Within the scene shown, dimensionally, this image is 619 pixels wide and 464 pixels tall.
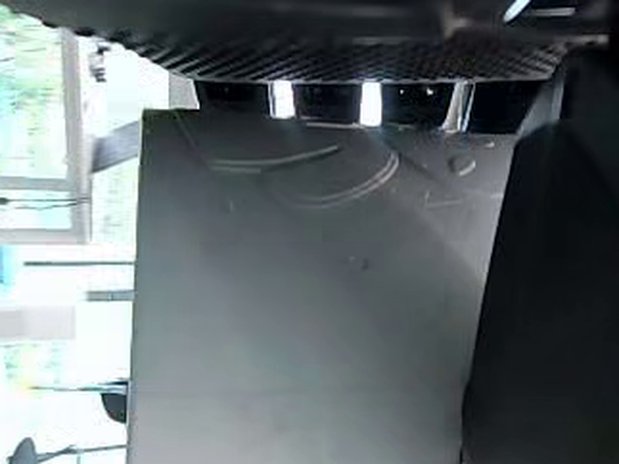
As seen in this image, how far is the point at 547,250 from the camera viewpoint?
0.059 metres

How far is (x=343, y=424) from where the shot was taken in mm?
85

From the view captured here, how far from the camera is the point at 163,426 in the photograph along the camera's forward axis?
86 mm

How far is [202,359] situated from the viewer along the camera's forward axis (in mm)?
84

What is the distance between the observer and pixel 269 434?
86 millimetres

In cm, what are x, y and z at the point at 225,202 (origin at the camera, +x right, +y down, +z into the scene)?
(-1.2, -0.4, 8.5)

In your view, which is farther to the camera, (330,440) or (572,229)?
(330,440)

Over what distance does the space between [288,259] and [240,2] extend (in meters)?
0.040

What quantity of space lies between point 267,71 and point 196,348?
40 mm

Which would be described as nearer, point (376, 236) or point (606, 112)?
point (606, 112)

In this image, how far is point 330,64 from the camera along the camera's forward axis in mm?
70

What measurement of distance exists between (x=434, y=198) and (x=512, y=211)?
2.2 centimetres

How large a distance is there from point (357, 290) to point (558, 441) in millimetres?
34

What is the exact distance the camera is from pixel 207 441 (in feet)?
0.282

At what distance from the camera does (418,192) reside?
8.6 cm

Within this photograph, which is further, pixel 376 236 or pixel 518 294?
pixel 376 236

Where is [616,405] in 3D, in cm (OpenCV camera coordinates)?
(3.0, 1.7, 5.3)

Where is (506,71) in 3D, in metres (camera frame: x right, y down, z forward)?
(0.024, -0.019, 0.067)

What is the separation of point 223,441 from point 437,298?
3.8cm

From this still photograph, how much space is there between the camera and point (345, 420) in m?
0.085

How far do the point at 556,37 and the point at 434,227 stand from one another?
0.119 ft
